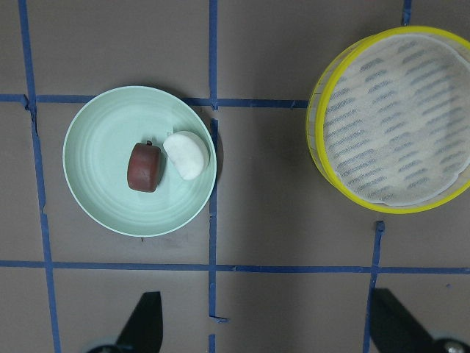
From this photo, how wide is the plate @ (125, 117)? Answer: about 19.7 centimetres
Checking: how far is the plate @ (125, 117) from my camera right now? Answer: about 45.0 centimetres
